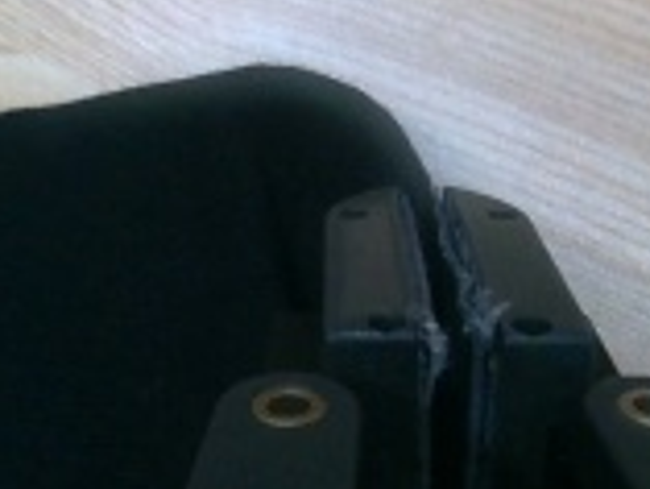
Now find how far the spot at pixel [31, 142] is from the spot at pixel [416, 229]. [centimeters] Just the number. 6.2
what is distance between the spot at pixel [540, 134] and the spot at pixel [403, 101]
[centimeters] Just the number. 2.1
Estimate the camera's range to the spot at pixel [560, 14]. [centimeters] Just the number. 14.0
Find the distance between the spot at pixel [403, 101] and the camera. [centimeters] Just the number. 13.8
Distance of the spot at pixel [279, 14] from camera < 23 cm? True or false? true
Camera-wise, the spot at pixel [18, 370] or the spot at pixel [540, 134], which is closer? spot at pixel [18, 370]
